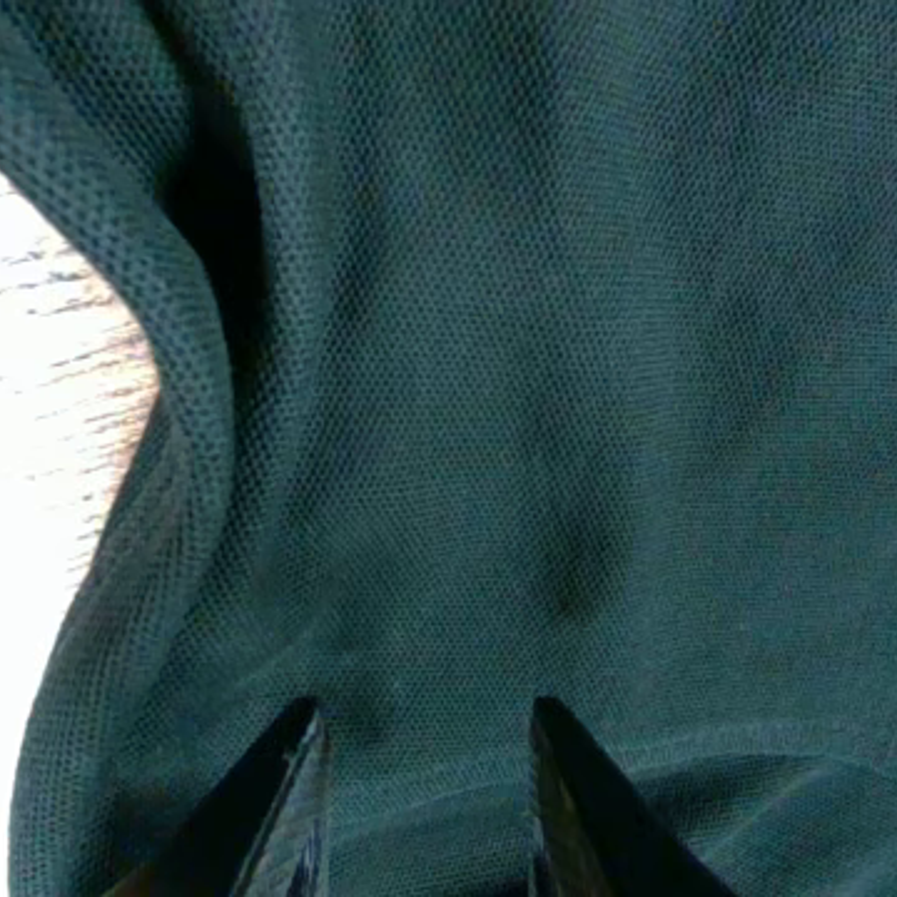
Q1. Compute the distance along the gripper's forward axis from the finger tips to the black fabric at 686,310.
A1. 2.7 centimetres

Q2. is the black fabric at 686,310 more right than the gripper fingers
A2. yes

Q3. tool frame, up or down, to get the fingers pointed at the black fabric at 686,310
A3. up

